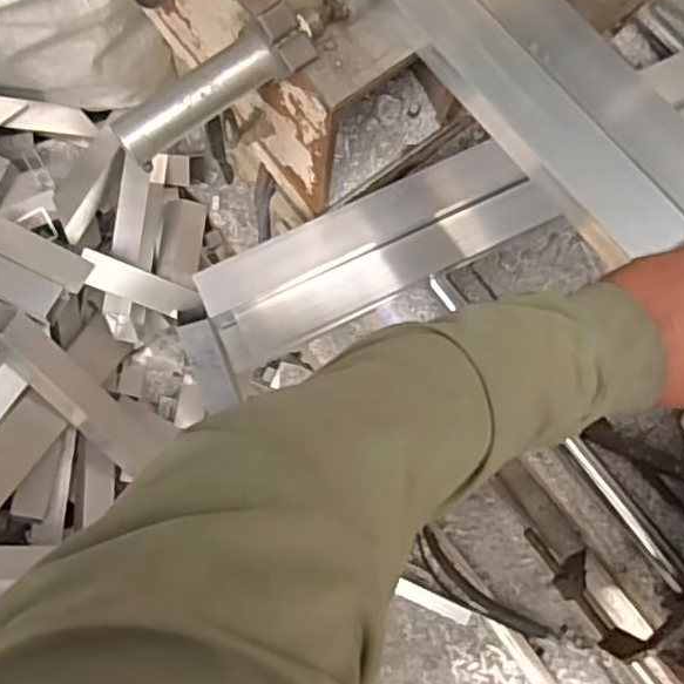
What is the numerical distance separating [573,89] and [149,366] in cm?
96.2

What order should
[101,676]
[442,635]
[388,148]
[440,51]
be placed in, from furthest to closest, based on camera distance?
[442,635], [388,148], [440,51], [101,676]

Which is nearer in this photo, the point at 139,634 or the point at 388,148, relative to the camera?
the point at 139,634

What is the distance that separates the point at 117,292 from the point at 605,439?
0.741 metres

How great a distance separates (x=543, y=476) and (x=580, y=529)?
0.066m

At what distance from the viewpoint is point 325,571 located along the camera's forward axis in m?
0.257

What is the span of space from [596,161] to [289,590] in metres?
0.398

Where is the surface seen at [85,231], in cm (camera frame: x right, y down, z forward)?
(-40.9, -17.6, 113.9)

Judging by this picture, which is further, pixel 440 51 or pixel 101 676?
pixel 440 51

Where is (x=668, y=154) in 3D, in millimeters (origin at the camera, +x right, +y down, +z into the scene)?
(225, -133, 526)

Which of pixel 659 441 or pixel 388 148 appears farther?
pixel 659 441

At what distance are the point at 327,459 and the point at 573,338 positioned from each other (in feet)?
0.658

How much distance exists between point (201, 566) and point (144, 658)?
3.2cm

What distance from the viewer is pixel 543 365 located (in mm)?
417

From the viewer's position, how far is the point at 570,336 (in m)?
0.440

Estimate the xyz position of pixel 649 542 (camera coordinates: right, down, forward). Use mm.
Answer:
(323, 206, 868)

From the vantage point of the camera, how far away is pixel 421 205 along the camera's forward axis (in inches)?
31.89

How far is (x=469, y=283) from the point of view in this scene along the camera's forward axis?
0.914 meters

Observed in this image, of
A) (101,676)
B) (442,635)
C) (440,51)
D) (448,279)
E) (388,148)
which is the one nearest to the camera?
(101,676)

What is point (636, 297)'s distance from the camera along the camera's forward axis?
19.38 inches

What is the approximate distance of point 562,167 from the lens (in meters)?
0.522

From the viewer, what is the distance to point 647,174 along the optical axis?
20.63 inches

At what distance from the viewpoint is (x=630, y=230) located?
1.676 feet
